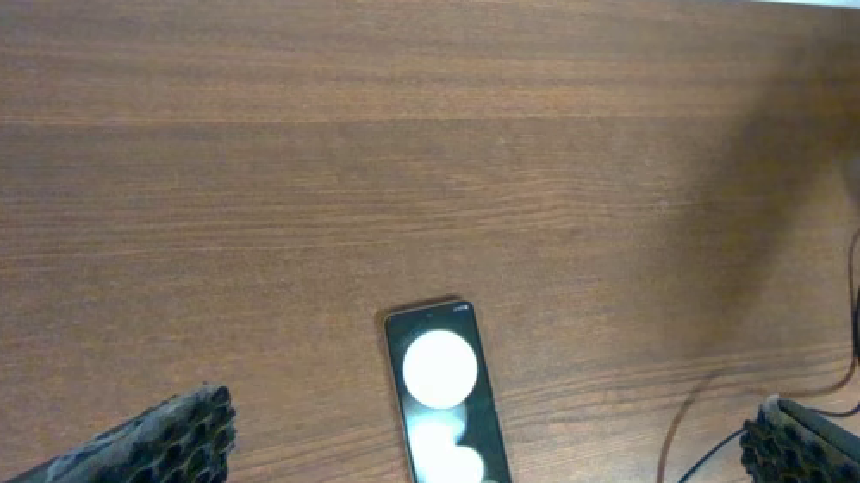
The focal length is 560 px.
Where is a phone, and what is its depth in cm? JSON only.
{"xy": [438, 363], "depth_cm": 42.4}
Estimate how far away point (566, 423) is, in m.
0.447
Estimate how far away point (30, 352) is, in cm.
35.6
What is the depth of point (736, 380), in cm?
50.5
